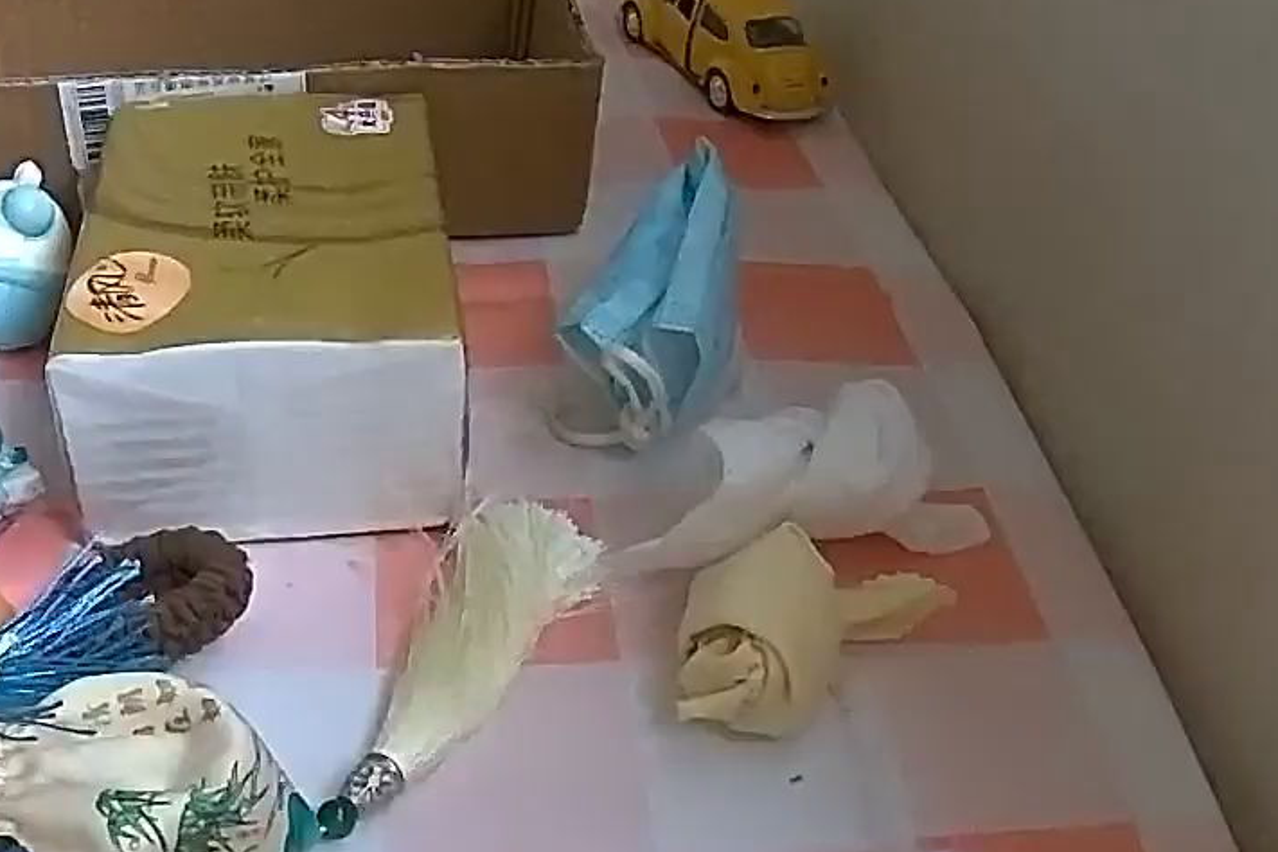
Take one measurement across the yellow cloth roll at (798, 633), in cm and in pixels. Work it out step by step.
Actual size ≈ 3.4 cm
Edge pixels: (733, 556), (834, 675)
Apparent size = √((834 − 733)² + (675 − 556)²) = 156 px
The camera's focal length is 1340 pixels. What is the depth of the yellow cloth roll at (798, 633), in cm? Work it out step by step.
Distance from the camera = focal length × actual size ÷ apparent size = 1340 × 3.4 ÷ 156 = 29.2 cm
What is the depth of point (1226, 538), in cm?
29.4
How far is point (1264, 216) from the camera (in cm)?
27.2
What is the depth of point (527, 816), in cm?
27.4
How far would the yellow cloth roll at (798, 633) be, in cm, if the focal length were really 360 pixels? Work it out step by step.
Distance from the camera = focal length × actual size ÷ apparent size = 360 × 3.4 ÷ 156 = 7.8 cm
